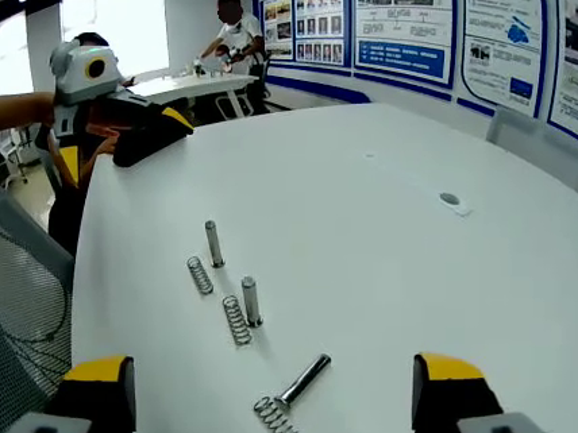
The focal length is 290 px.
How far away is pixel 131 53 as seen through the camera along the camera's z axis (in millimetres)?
3381

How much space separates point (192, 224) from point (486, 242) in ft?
1.45

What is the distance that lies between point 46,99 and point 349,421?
483mm

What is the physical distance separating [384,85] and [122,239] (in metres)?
2.74

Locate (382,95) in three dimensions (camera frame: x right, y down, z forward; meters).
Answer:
(0.934, -1.200, 2.532)

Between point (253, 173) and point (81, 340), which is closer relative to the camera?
point (81, 340)

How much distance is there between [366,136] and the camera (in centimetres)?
73.9

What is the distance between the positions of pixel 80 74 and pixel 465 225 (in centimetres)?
56.2

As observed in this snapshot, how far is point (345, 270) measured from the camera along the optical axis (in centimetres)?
31.7

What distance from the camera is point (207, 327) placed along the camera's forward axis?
0.25 meters

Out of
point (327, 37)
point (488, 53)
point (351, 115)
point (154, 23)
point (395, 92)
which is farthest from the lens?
point (154, 23)

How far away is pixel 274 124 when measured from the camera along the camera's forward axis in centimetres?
83.0

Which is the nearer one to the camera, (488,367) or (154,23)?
(488,367)

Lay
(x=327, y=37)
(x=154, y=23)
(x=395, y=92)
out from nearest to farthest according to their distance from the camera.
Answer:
1. (x=395, y=92)
2. (x=327, y=37)
3. (x=154, y=23)

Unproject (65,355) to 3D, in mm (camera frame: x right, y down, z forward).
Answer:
(-256, 159, 224)

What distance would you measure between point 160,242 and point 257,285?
16.0 cm

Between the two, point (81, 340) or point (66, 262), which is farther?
point (66, 262)

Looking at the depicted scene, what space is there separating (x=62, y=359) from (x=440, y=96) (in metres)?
2.59

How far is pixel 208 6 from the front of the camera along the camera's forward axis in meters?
3.58

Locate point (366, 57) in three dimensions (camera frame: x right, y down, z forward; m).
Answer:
(0.799, -1.613, 2.492)

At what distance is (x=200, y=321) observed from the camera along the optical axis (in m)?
0.26

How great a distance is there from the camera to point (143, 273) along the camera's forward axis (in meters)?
0.31

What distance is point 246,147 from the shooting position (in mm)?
660
